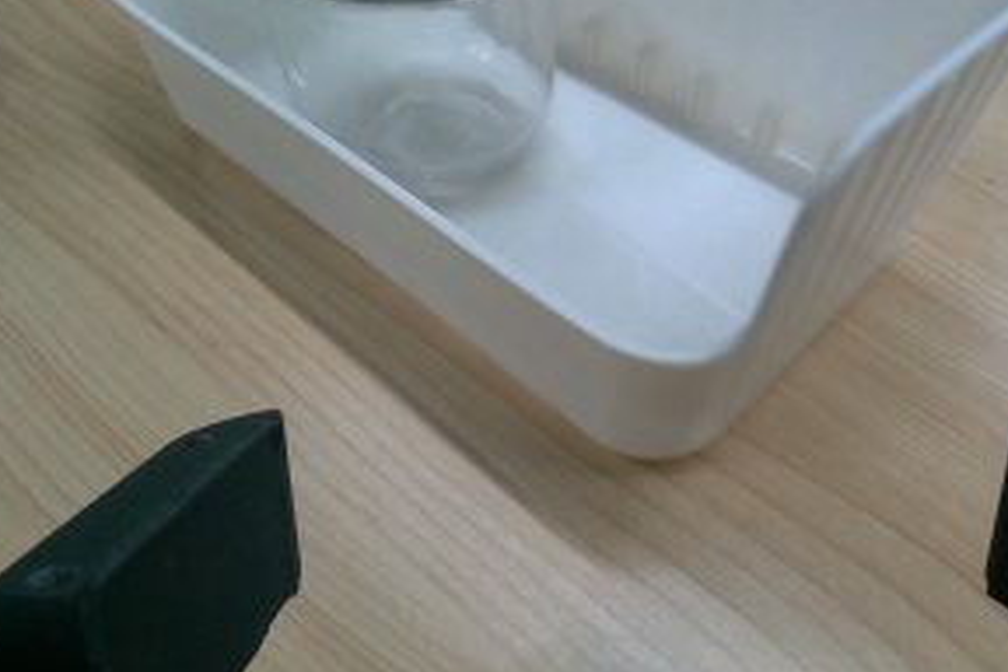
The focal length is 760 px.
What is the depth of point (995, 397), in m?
0.202
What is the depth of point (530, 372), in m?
0.179
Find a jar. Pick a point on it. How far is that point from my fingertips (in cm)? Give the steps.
Where the fingertips would meet: pixel (632, 442), depth: about 11.2 cm
Jar: pixel (418, 57), depth: about 19.0 cm
Ahead = object depth - fingertip depth = 19.0 - 11.2 = 7.8 cm
Right of the fingertips: about -4.8 cm
Down from the fingertips: about -9.2 cm
Distance = sqrt(ahead^2 + right^2 + down^2) = sqrt(7.8^2 + (-4.8)^2 + (-9.2)^2) = 13.0 cm
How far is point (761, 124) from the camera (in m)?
0.247
